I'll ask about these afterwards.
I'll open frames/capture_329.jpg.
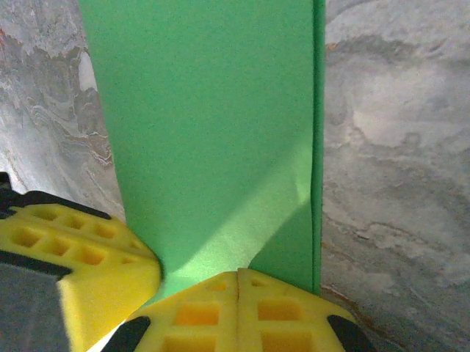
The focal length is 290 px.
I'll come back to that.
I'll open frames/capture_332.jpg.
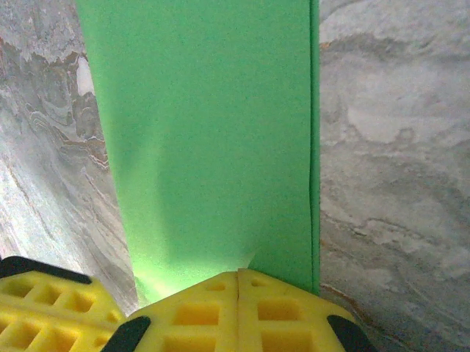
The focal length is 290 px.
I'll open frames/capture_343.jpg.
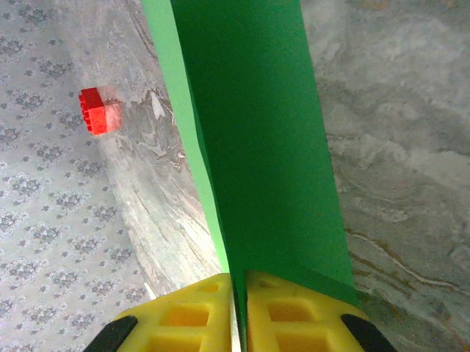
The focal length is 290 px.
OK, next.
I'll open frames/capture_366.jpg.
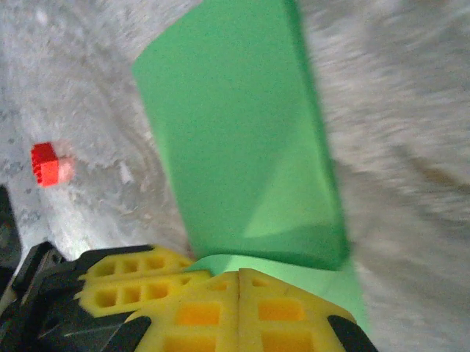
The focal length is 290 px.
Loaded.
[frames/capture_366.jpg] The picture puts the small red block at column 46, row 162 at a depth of 37.0 centimetres.
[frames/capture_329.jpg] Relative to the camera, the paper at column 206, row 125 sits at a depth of 8.7 centimetres.
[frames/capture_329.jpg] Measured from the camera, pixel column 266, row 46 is 6.8 centimetres away.
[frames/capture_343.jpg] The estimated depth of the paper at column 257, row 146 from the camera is 8.8 centimetres.
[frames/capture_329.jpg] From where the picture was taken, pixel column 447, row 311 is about 5.6 centimetres away.
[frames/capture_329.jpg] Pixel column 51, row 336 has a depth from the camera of 10.1 centimetres.
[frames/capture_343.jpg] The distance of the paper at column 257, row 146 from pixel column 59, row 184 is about 67.6 centimetres.
